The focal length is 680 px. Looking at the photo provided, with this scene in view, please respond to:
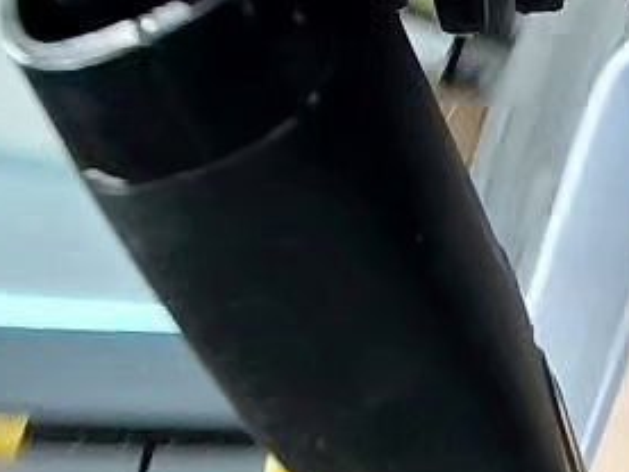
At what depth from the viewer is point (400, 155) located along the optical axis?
61 millimetres

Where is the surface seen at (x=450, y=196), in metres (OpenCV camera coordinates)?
(0.013, -0.004, 0.067)

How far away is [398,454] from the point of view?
0.077m

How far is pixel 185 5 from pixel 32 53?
1.2 cm

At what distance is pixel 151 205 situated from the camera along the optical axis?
60mm

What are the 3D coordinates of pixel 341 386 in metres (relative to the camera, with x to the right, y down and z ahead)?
(0.003, 0.015, 0.071)

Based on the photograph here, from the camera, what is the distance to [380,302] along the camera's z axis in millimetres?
65

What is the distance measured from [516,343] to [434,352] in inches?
0.49

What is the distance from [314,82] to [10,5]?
2.3 centimetres

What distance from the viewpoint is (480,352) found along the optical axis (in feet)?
0.235

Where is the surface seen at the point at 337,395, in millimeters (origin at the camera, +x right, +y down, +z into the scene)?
(3, 16, 72)

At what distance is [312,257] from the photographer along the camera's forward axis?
62mm

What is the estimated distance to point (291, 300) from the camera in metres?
0.065

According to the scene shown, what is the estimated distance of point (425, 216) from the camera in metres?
0.064

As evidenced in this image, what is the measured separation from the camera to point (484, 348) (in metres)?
0.072
